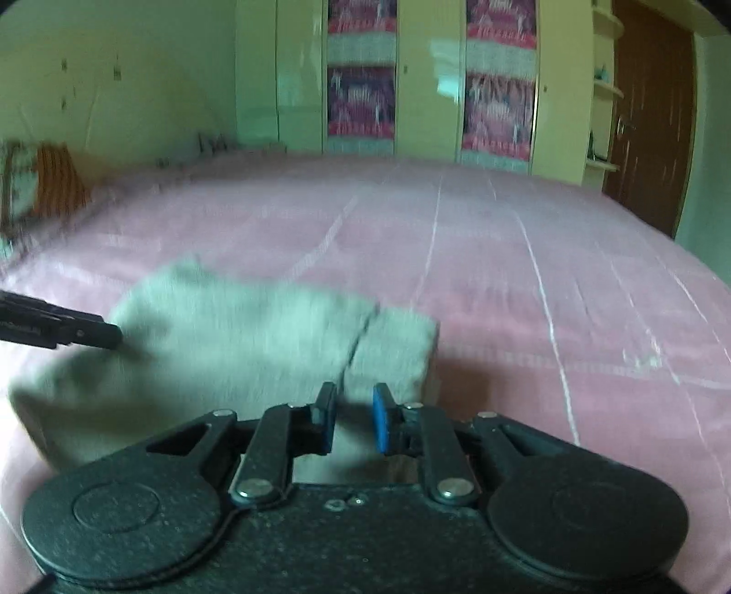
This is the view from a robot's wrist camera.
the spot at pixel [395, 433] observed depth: 9.9cm
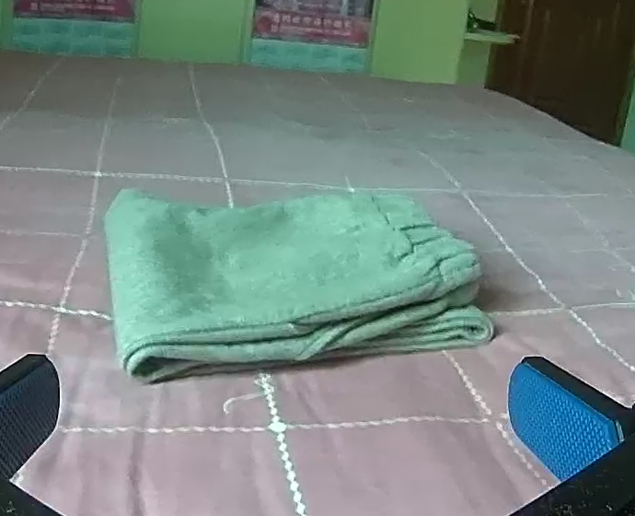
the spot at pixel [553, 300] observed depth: 65.4cm
